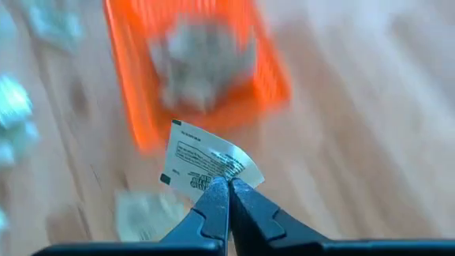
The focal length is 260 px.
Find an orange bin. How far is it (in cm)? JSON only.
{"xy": [140, 19], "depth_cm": 24.5}
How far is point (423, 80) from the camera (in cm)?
20.9
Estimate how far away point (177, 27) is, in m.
0.241
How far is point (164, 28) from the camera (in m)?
0.256
